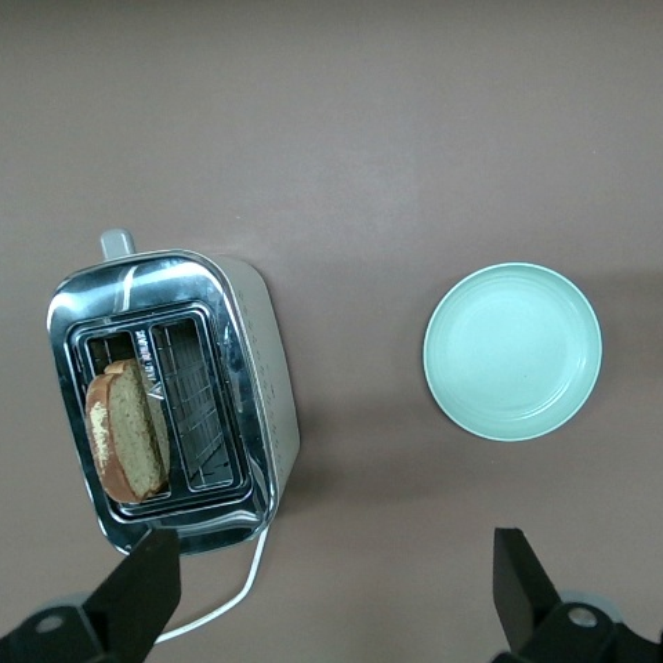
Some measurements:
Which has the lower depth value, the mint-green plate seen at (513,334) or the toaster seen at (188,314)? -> The toaster is nearer.
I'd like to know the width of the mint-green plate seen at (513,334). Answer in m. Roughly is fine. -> I'd say 0.20 metres.
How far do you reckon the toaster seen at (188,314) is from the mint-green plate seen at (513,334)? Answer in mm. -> About 357 millimetres, straight-line.
